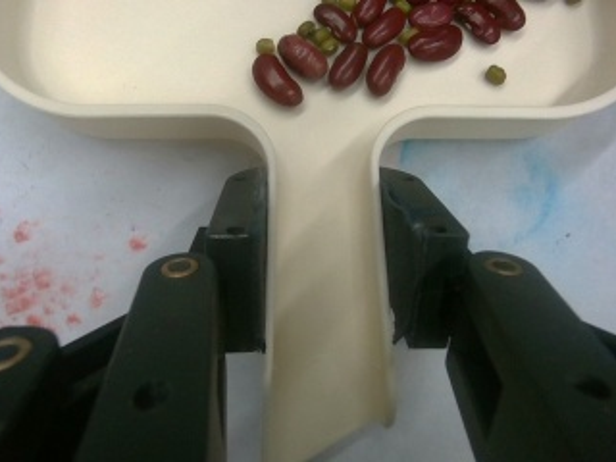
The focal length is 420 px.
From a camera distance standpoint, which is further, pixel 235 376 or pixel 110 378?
pixel 235 376

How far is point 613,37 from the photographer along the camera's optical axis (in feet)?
0.364

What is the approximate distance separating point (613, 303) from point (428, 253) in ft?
0.252

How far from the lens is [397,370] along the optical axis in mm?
104

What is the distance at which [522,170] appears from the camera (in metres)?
0.120

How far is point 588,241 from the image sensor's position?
11.8 cm

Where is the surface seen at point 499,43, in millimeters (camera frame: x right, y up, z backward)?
(52, 51, -114)

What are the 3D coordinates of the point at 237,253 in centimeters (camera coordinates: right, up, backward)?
(-1.2, -0.4, -7.3)

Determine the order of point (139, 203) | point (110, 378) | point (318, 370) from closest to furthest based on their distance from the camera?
point (110, 378) < point (318, 370) < point (139, 203)

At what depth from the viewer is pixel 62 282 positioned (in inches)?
4.37

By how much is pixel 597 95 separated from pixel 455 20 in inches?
1.61

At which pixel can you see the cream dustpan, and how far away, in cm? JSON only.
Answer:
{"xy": [314, 174], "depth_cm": 10.5}

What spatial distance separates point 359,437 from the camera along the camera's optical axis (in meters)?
0.094

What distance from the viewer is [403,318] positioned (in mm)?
82

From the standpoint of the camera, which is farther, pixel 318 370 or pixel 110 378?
pixel 318 370

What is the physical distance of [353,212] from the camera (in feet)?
0.336

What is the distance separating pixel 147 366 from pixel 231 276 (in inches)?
0.99

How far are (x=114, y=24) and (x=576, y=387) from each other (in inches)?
5.13
